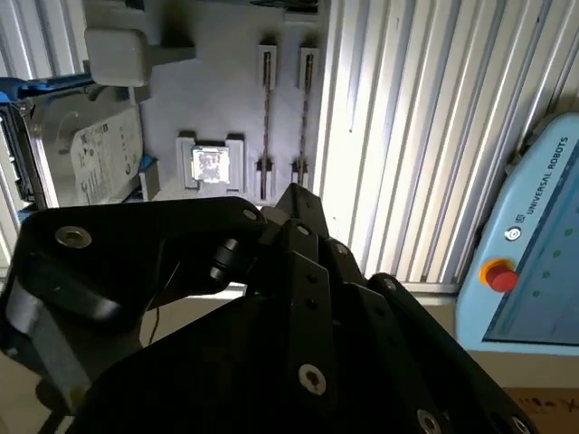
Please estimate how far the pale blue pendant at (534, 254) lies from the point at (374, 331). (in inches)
Looks like 15.5 in.
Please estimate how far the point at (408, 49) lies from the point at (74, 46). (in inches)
Looks like 11.8 in.
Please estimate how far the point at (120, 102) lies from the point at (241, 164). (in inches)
Looks like 4.7 in.
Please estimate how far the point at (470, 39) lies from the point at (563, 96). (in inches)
Looks like 4.5 in.
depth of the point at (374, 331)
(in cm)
Around 8.1 cm.
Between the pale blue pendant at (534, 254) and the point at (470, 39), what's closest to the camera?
Looks like the point at (470, 39).
